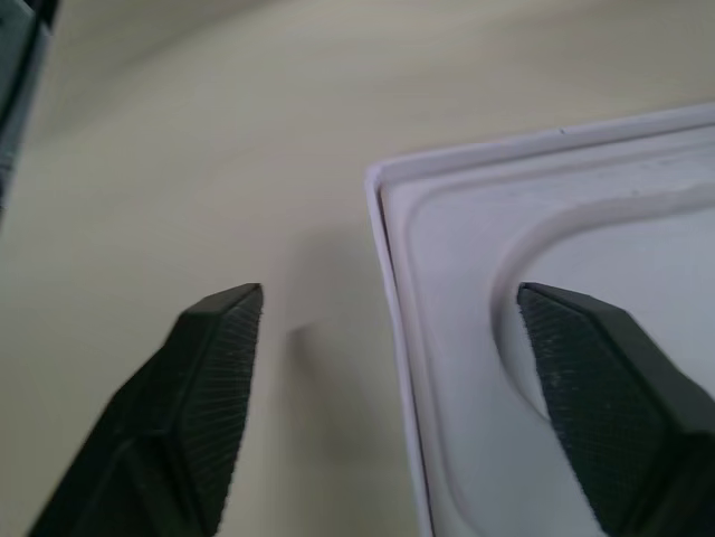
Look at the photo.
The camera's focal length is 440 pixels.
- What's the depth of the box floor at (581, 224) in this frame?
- 11.6 centimetres from the camera.
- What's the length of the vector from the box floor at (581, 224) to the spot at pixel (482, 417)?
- Estimated: 5.8 centimetres.
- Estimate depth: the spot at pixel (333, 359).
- It's 10.5 centimetres away.
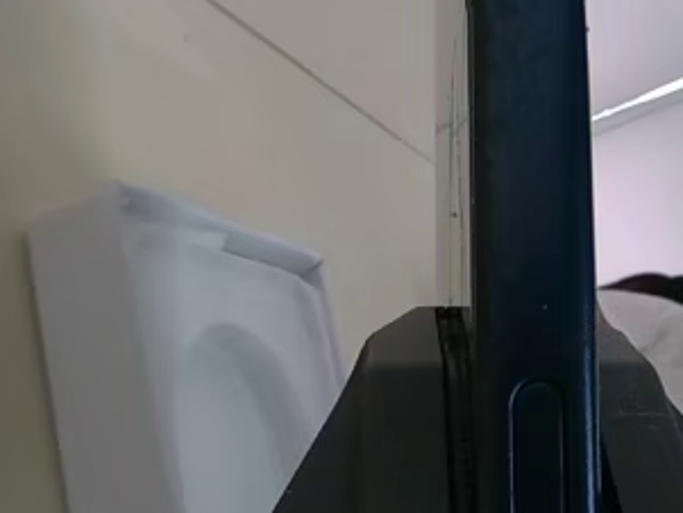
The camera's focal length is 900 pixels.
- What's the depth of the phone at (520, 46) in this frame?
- 6.7 centimetres from the camera.
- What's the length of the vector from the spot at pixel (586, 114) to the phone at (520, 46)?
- Estimated: 0.7 centimetres.
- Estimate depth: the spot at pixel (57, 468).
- It's 20.5 centimetres away.
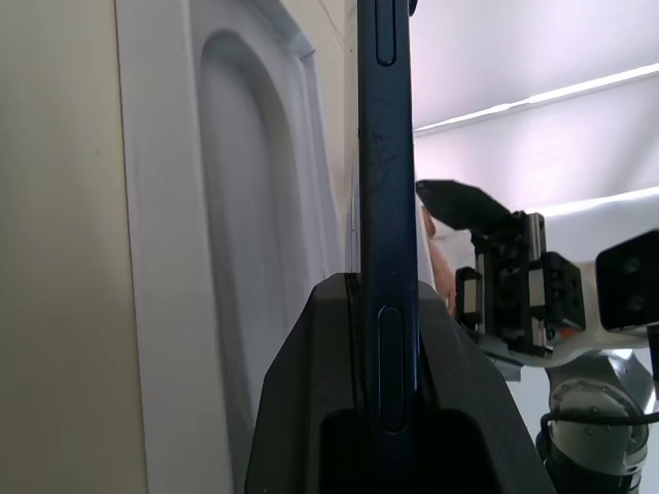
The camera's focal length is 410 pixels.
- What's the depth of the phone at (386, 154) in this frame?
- 6.6 centimetres from the camera.
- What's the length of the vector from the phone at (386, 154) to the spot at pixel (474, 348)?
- Estimated: 3.5 centimetres.
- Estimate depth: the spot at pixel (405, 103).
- It's 6.8 centimetres away.
